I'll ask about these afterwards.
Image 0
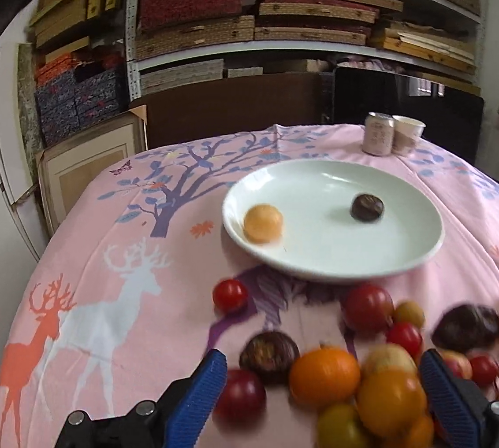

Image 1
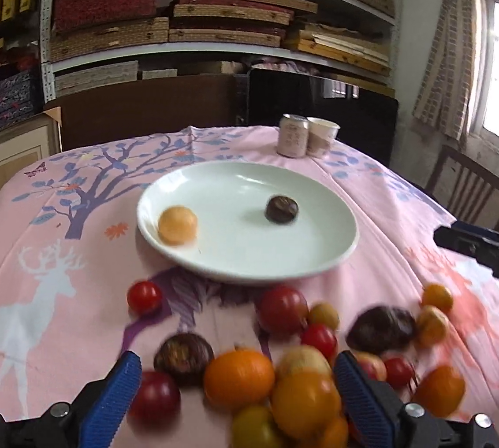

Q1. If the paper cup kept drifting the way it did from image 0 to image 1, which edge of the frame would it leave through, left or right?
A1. left

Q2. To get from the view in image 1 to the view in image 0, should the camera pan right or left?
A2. left

